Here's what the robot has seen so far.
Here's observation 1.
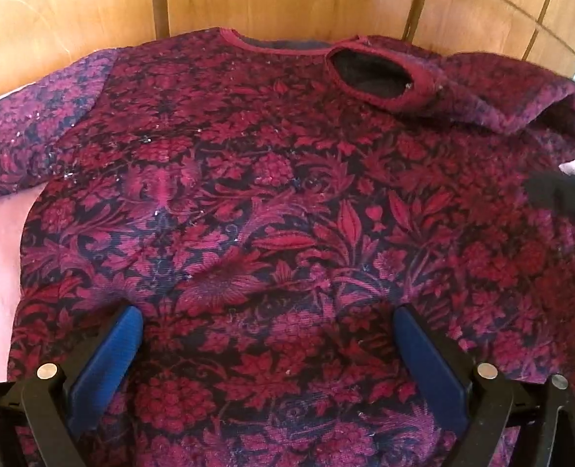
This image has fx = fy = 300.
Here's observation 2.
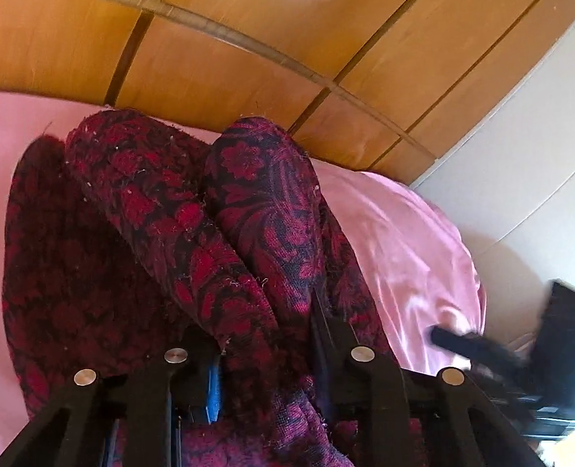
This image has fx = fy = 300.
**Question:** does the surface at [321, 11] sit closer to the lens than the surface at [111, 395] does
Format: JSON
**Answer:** {"result": false}

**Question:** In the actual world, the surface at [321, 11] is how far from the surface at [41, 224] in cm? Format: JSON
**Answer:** {"result_cm": 48.7}

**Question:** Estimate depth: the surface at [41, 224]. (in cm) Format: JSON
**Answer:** {"result_cm": 18.7}

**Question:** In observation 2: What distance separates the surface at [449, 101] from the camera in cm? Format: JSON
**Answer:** {"result_cm": 73.0}

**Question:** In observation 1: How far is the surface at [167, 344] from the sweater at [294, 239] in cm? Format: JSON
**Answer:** {"result_cm": 6.1}

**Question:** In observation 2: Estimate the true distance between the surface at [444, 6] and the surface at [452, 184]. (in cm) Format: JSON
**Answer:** {"result_cm": 72.8}

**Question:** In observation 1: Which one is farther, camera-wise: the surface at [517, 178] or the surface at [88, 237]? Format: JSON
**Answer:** {"result": "surface at [517, 178]"}

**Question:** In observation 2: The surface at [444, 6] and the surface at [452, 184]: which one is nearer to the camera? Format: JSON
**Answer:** {"result": "surface at [444, 6]"}

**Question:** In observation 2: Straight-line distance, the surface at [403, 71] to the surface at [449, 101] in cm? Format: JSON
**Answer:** {"result_cm": 26.5}

